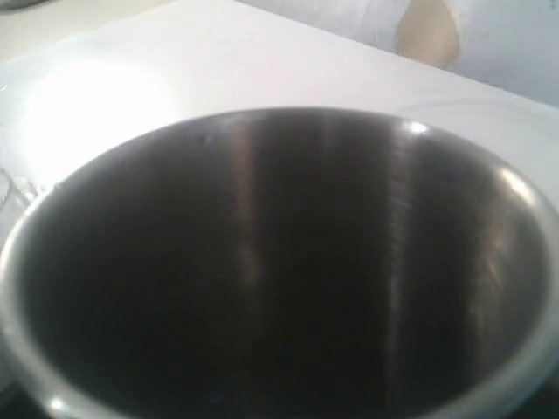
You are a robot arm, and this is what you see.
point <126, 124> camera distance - 23.4 in
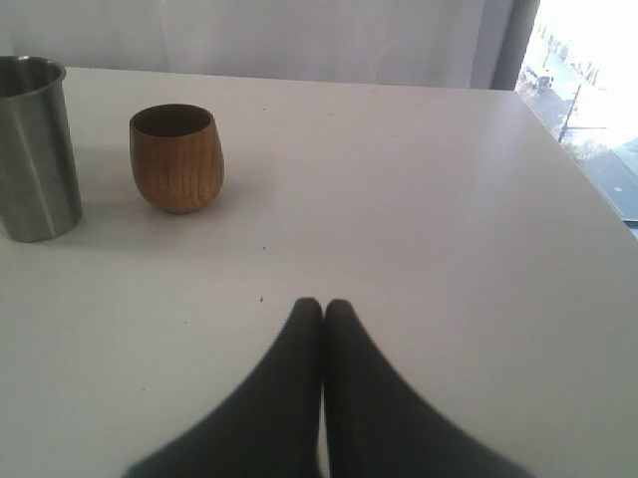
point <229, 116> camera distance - 25.1 in
